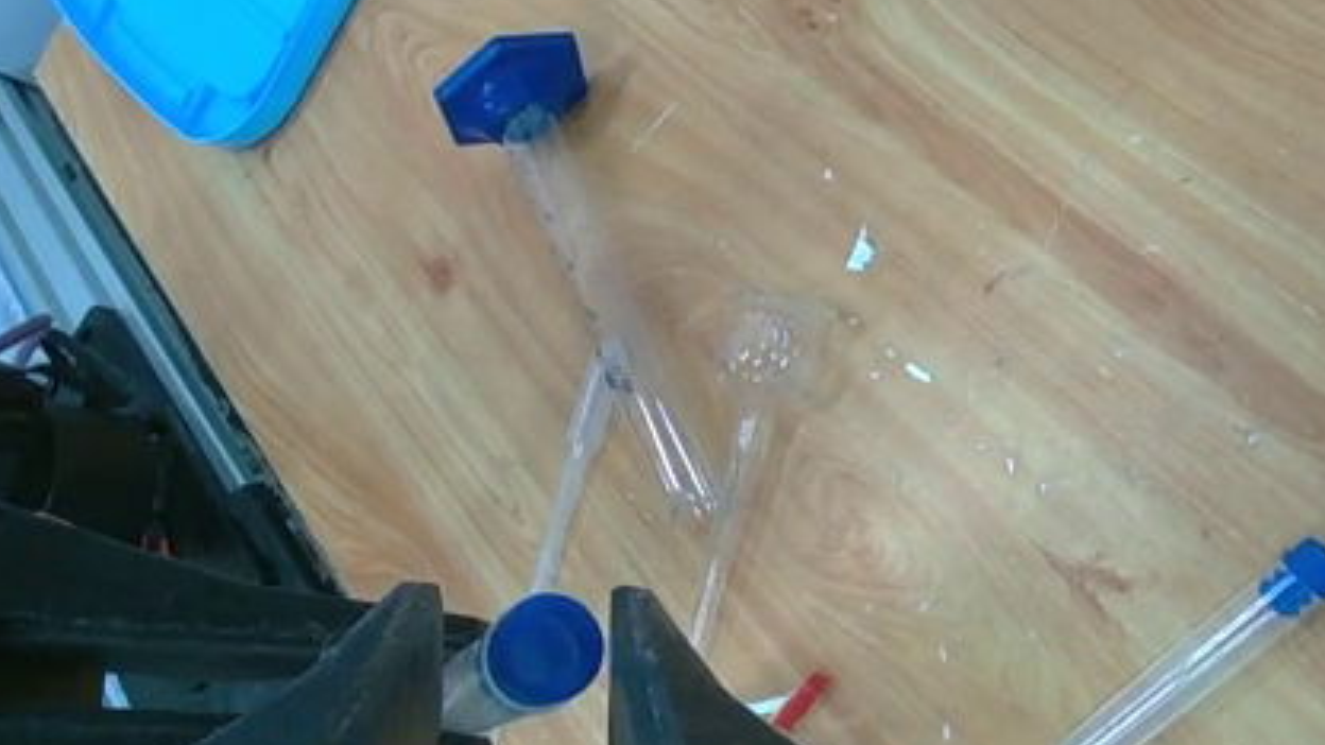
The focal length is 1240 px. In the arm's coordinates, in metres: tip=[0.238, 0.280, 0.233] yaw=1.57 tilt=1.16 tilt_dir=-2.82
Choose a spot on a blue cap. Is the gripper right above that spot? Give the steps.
Blue cap: pixel (546, 647)
Going straight down, the gripper lands at: (1047, 655)
Gap right in the picture ≈ 0.004 m
Gap up in the picture ≈ -0.005 m
Picture right, in the arm's axes = (cos(yaw), sin(yaw)) = (cos(1.57), sin(1.57)) = (0.001, 1.000)
Picture up, in the arm's axes = (-sin(yaw), cos(yaw)) = (-1.000, 0.001)
Move = gap right * picture right + gap up * picture up = 0.004 * (0.001, 1.000) + (-0.005) * (-1.000, 0.001) = (0.005, 0.004) m
New position = tip + move = (0.238, 0.280) + (0.005, 0.004) = (0.243, 0.284) m
Length of the move = sqrt(0.005^2 + 0.004^2) = 0.006 m
Lined up (within 0.02 m)? 0.006 < 0.02, so yes
